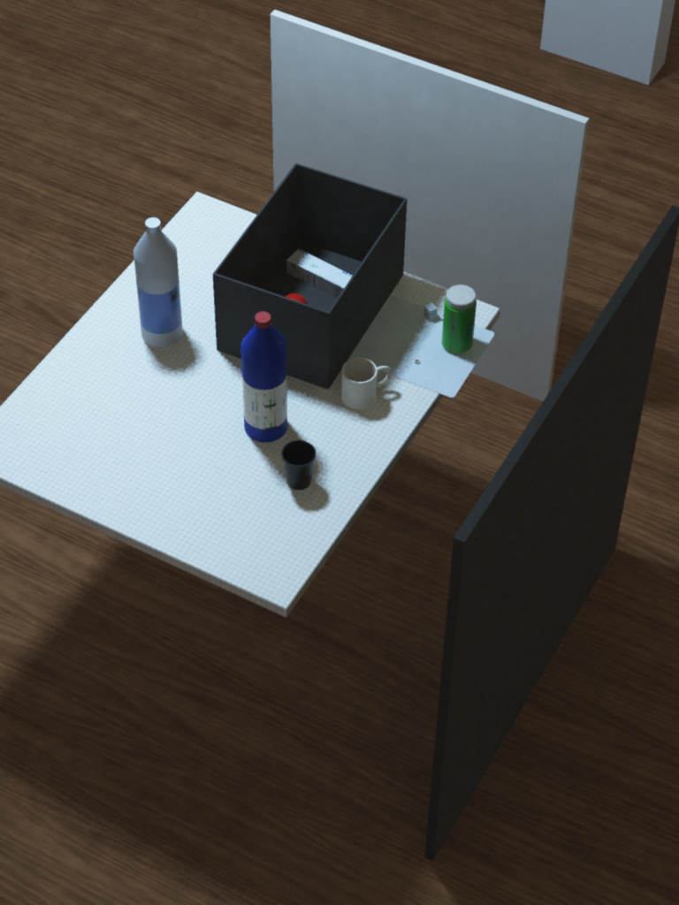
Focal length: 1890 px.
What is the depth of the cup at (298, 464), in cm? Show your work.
True size: about 9.7 cm
Edge pixels: (298, 440), (298, 490)
Size in the image = 490 - 440 = 50 px
Distance = focal length * true size / size in the image = 1890 * 9.7 / 50 = 366.7 cm
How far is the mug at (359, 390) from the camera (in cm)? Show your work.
True size: about 10.4 cm
Edge pixels: (353, 408), (370, 360)
Size in the image = sqrt((370 - 353)^2 + (408 - 360)^2) = 51 px
Distance = focal length * true size / size in the image = 1890 * 10.4 / 51 = 385.4 cm
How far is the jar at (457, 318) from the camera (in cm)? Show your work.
True size: about 6.4 cm
Edge pixels: (443, 317), (474, 320)
Size in the image = sqrt((474 - 443)^2 + (320 - 317)^2) = 31 px
Distance = focal length * true size / size in the image = 1890 * 6.4 / 31 = 390.2 cm
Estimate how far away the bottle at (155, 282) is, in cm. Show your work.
True size: about 8.6 cm
Edge pixels: (136, 284), (179, 280)
Size in the image = sqrt((179 - 136)^2 + (284 - 280)^2) = 43 px
Distance = focal length * true size / size in the image = 1890 * 8.6 / 43 = 378.0 cm
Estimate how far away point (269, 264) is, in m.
4.064
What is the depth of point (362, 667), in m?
4.196
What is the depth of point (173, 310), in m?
3.896
